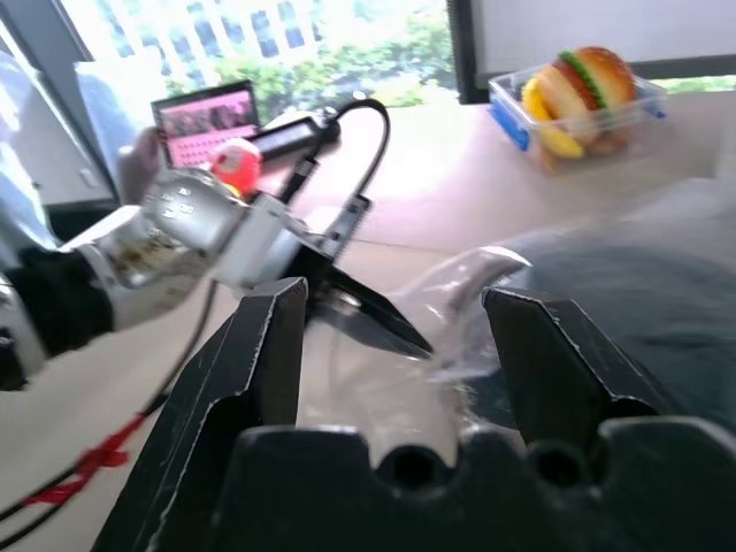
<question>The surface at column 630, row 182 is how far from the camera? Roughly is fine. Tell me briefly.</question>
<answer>41 centimetres.</answer>
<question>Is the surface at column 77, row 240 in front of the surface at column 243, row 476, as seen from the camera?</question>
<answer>no</answer>
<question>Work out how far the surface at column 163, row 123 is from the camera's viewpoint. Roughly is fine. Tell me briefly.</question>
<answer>It's 90 centimetres away.</answer>
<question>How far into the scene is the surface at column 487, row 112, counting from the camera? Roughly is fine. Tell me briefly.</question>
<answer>That's 66 centimetres.</answer>
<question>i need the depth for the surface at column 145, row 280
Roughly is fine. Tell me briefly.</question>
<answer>Close to 28 centimetres.</answer>
